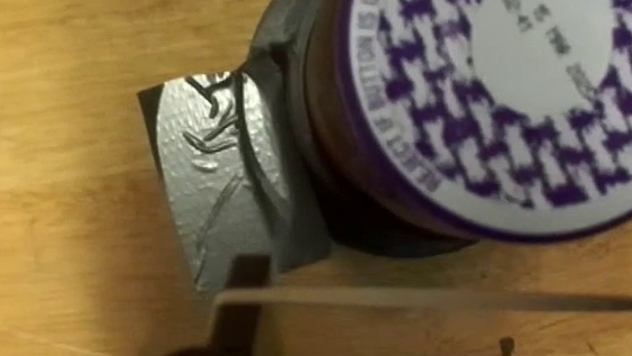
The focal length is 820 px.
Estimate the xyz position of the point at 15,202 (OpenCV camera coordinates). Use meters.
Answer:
(-0.094, 0.008, 0.261)

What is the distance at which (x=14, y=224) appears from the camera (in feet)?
0.859

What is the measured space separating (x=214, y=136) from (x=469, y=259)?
9.2cm

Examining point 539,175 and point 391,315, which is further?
point 391,315

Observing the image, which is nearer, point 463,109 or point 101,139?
point 463,109

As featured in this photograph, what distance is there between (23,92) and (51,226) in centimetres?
4.3

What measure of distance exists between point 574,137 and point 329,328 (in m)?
0.152

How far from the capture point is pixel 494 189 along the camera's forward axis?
13.2cm

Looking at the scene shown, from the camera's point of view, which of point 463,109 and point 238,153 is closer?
point 463,109

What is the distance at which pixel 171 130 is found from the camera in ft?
0.862

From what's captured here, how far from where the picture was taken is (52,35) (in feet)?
0.853

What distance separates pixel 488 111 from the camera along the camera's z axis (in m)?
0.133

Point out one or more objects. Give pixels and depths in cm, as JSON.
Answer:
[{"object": "elastic rubber", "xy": [424, 301], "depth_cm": 27.0}]

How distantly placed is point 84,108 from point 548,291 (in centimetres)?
16.2

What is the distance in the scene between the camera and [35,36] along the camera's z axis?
0.260 m

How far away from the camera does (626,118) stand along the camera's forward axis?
0.132m

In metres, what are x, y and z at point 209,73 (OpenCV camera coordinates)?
(-0.034, -0.033, 0.263)

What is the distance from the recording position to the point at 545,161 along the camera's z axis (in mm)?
132
